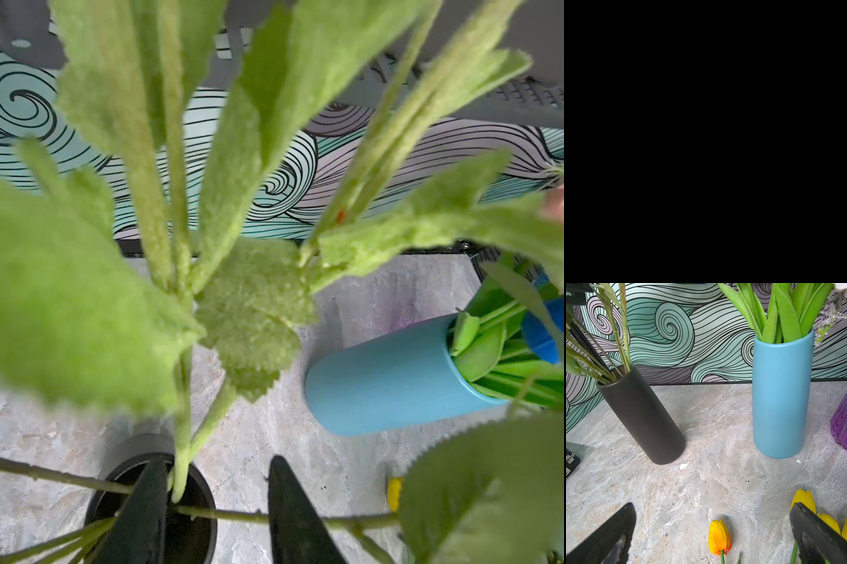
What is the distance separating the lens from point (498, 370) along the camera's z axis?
26.4cm

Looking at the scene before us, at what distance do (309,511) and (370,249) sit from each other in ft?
0.189

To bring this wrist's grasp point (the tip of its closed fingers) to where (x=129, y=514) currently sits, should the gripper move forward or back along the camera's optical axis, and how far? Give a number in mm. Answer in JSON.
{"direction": "back", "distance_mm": 28}

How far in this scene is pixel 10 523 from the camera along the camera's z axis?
0.876 ft

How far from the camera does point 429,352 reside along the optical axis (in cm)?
29.0

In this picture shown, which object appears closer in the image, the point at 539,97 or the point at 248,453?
the point at 539,97

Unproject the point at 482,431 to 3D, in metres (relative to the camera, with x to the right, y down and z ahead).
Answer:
(0.052, 0.038, 0.097)

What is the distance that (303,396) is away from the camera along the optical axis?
45.2 cm

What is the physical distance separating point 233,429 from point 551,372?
303mm

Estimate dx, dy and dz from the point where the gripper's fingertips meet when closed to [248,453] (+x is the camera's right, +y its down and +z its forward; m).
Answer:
(-0.023, 0.148, 0.298)

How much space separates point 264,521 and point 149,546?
32.4cm

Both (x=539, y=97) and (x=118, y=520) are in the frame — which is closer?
(x=118, y=520)

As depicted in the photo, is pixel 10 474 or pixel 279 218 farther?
pixel 279 218

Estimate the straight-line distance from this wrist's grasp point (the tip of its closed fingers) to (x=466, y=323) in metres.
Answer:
0.197

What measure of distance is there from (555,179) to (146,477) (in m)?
0.758

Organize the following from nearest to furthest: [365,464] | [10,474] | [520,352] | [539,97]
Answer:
[539,97], [520,352], [10,474], [365,464]

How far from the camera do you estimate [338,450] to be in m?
0.440

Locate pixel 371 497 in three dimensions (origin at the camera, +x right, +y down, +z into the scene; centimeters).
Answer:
(10.9, 25.8, 43.1)

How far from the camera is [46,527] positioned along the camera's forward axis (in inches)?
10.97

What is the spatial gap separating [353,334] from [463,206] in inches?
18.58

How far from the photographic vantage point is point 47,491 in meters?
0.290

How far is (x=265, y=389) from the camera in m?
0.089

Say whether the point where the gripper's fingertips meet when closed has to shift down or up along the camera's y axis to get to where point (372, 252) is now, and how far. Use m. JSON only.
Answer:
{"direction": "up", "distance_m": 0.059}

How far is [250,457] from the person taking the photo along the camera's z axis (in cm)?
39.0

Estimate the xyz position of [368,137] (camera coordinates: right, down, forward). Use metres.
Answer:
(0.020, -0.033, 0.084)

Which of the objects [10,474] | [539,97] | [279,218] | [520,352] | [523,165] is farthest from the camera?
[523,165]

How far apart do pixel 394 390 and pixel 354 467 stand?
0.177 m
